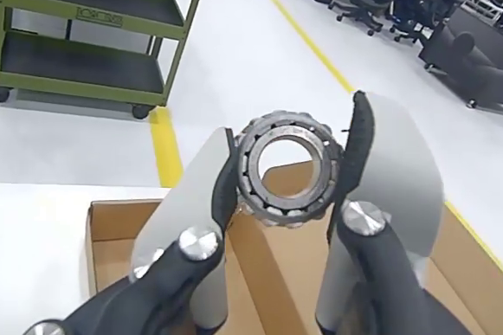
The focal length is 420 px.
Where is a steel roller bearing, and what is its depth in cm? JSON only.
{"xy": [299, 128], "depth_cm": 12.1}
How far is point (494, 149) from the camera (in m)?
2.611
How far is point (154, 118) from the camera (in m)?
1.663
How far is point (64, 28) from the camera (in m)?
1.650
